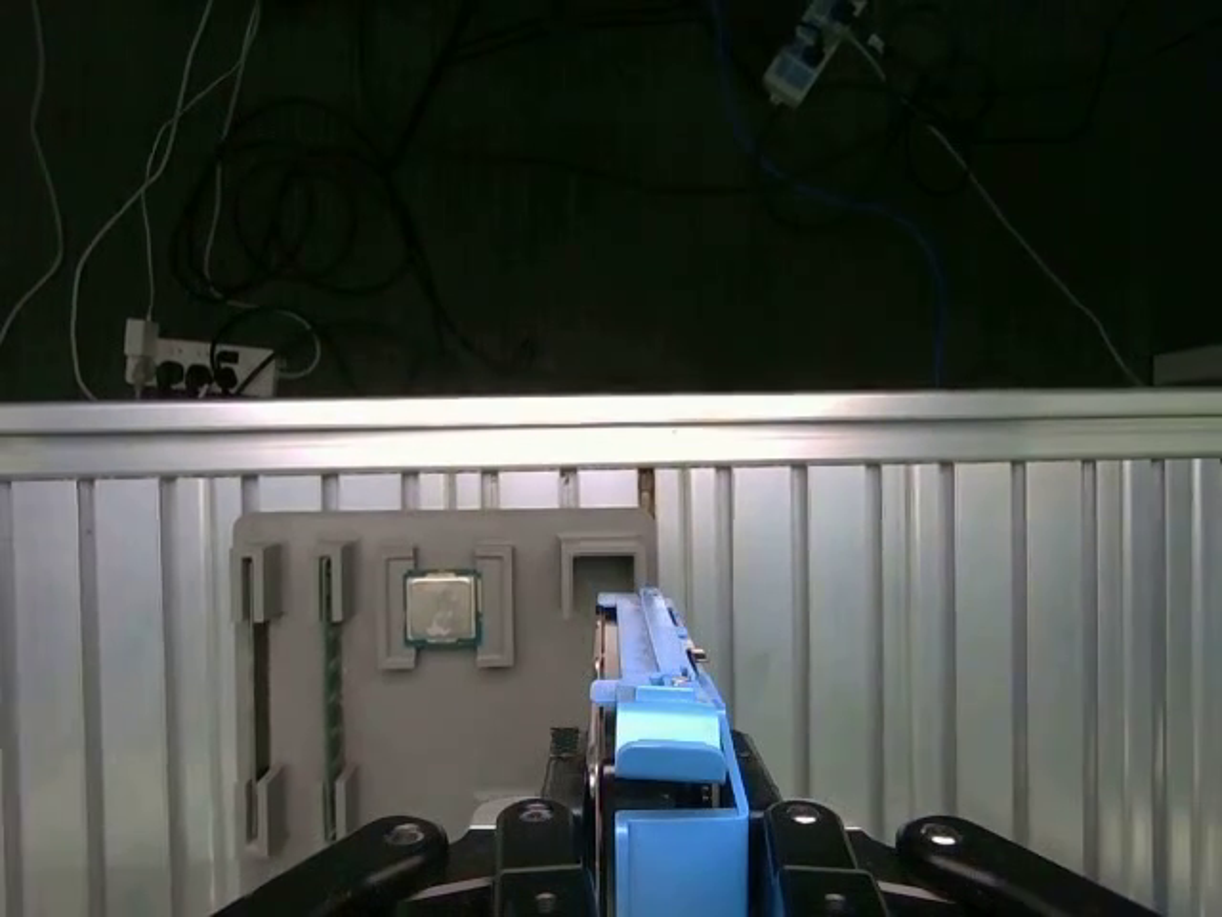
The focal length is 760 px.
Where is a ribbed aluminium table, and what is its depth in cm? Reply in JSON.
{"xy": [957, 572], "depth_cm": 39.7}
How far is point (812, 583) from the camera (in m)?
0.392
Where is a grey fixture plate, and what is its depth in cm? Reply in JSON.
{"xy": [516, 726], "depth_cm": 37.4}
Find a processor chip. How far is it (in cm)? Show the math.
Position in the image: (442, 608)
Endpoints: (403, 609), (482, 609)
Size in the image = 482 - 403 = 79 px
Real size: about 3.7 cm
Distance from the camera = focal length * real size / size in the image = 760 * 3.7 / 79 = 35.6 cm
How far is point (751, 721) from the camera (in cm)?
39.0
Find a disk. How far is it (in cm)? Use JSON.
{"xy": [665, 746], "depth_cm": 12.0}
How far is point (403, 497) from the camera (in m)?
0.377
